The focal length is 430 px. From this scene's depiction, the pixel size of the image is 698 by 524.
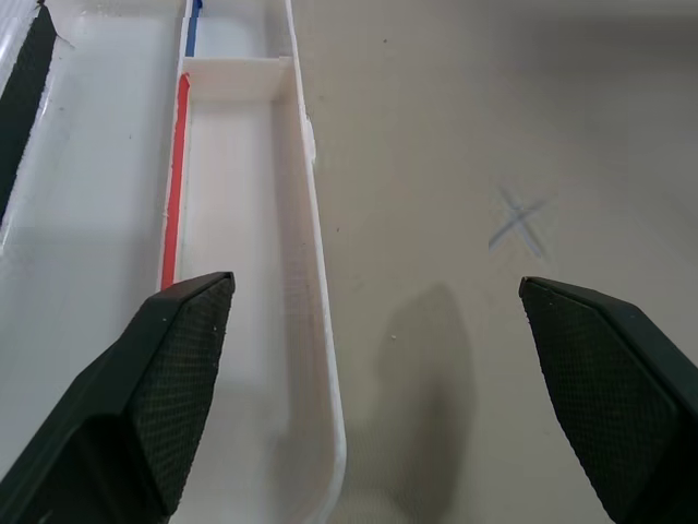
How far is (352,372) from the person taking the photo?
108mm

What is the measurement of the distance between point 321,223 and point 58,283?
73mm

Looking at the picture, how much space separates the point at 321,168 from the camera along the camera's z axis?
13.7cm

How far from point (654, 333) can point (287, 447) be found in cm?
7.7

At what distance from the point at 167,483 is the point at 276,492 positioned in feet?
0.114

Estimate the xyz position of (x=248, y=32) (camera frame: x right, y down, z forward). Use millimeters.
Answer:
(-38, -89, 165)

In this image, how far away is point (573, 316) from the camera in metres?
0.081

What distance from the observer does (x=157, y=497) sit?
6.4 centimetres

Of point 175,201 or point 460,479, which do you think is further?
point 175,201

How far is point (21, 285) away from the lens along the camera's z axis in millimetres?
112

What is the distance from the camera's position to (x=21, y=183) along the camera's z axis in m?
0.126

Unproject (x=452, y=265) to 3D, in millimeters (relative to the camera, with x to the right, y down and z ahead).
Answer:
(29, 1, 121)

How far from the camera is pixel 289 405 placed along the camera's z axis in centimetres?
10.4

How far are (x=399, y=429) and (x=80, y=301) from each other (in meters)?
0.088

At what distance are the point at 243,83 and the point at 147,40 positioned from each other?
0.158 ft

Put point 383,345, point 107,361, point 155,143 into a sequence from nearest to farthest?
point 107,361 → point 383,345 → point 155,143

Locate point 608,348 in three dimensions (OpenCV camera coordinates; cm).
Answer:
(4.3, 1.4, 7.0)

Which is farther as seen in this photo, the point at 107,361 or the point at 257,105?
the point at 257,105

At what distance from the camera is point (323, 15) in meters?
0.174

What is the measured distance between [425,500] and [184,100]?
136mm

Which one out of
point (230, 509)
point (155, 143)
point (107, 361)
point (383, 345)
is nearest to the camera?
point (107, 361)

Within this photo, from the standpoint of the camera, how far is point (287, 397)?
105 mm

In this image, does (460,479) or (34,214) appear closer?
(460,479)
